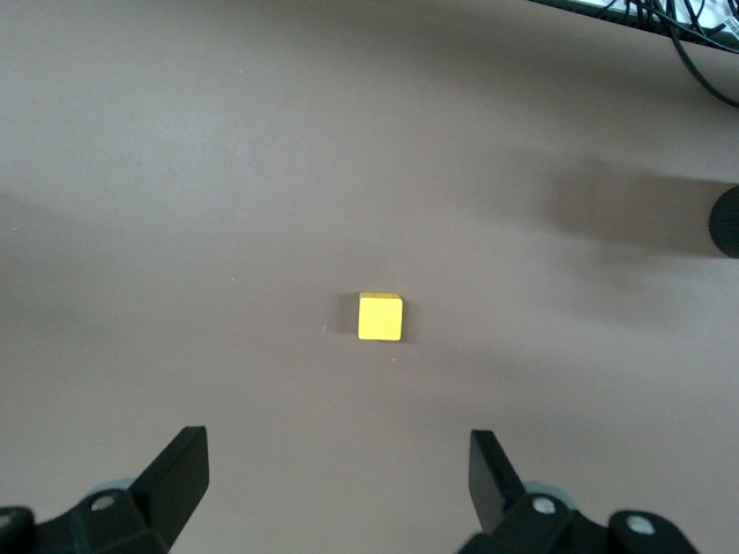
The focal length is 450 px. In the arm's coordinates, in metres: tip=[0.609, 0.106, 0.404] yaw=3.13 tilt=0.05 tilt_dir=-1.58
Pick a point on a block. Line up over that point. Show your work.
Block: at (381, 308)
Where the gripper would land: (360, 311)
Offset right in the picture ≈ 0.025 m
Offset up in the picture ≈ 0.002 m
Picture right, in the arm's axes = (cos(yaw), sin(yaw)) = (cos(3.13), sin(3.13)) = (-1.000, 0.012)
Picture up, in the arm's axes = (-sin(yaw), cos(yaw)) = (-0.012, -1.000)
Move = offset right × picture right + offset up × picture up = 0.025 × (-1.000, 0.012) + 0.002 × (-0.012, -1.000) = (-0.025, -0.002) m
Goal = tip + move = (0.609, 0.106) + (-0.025, -0.002) = (0.584, 0.104) m
Length of the move = √((-0.025)² + (-0.002)²) = 0.025 m
Already lined up (within 0.02 m)? 0.025 ≥ 0.02, so no
